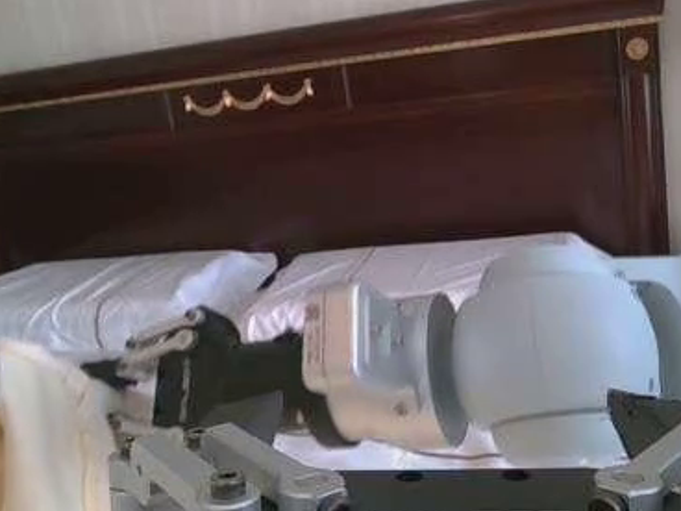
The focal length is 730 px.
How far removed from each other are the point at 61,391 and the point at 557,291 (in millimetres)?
252

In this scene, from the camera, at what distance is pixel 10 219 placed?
7.145 feet

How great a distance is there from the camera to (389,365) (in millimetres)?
301

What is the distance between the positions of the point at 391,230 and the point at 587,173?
19.22 inches

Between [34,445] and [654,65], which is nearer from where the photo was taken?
[34,445]

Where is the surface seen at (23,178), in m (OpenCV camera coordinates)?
(-0.882, -0.216, 2.119)

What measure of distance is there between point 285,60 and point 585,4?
70.0 cm

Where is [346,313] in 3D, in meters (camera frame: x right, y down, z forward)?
(0.003, 0.023, 0.290)

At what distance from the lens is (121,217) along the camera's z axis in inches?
80.61

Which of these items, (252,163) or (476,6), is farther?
(252,163)

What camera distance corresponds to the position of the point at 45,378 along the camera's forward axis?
1.238 feet

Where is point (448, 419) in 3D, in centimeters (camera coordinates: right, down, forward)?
(5.0, 7.4, 33.0)

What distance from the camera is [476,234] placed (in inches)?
67.72

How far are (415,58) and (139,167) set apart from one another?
805mm

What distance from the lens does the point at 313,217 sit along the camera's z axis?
6.077 feet

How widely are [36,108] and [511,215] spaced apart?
4.272 ft

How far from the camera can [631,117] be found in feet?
4.971

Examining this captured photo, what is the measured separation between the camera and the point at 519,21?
1541 mm

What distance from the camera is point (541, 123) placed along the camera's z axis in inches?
62.73

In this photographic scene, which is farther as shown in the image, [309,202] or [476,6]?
[309,202]

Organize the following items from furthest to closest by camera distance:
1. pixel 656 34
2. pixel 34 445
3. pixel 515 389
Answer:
pixel 656 34
pixel 34 445
pixel 515 389

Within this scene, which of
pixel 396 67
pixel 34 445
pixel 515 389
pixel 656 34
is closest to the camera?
pixel 515 389

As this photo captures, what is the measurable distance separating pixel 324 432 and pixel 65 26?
1.908m
